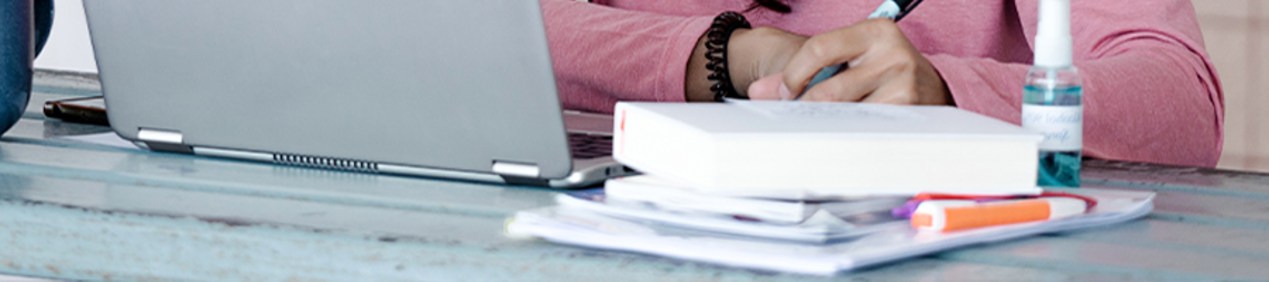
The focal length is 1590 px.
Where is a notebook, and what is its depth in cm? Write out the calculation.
Location: (787, 250)
Endpoints: (511, 233), (1148, 210)
Span in pixels = √((1148 − 511)² + (233 − 210)²) = 637 px
Physical span ≈ 29.0 cm
Depth = focal length × physical span / span in pixels = 1590 × 29.0 / 637 = 72.4 cm
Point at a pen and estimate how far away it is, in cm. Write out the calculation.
Location: (977, 199)
Endpoints: (890, 210), (1094, 199)
Span in pixels = √((1094 − 890)² + (210 − 199)²) = 204 px
Physical span ≈ 10.1 cm
Depth = focal length × physical span / span in pixels = 1590 × 10.1 / 204 = 78.7 cm
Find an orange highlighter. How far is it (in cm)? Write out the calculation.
Location: (993, 212)
Endpoints: (912, 217), (1087, 206)
Span in pixels = √((1087 − 912)² + (217 − 206)²) = 175 px
Physical span ≈ 8.4 cm
Depth = focal length × physical span / span in pixels = 1590 × 8.4 / 175 = 76.3 cm
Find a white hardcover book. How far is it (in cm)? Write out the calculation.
Location: (825, 148)
Endpoints: (614, 140), (1037, 157)
Span in pixels = √((1037 − 614)² + (157 − 140)²) = 423 px
Physical span ≈ 20.3 cm
Depth = focal length × physical span / span in pixels = 1590 × 20.3 / 423 = 76.3 cm
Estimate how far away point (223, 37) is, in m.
0.955
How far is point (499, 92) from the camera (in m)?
0.868
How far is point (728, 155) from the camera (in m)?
0.741
